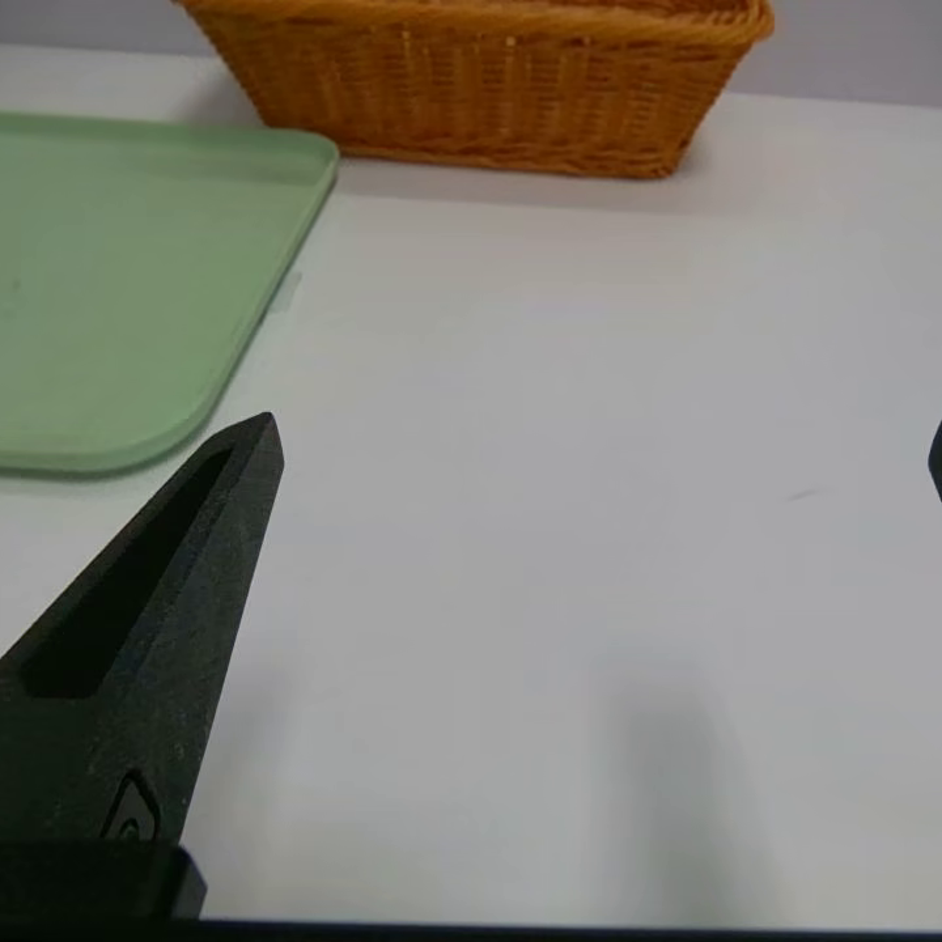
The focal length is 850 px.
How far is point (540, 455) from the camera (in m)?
0.288
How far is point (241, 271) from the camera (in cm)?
36.5
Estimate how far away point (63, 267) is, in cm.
35.8
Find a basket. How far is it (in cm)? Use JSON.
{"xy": [567, 87], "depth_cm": 40.7}
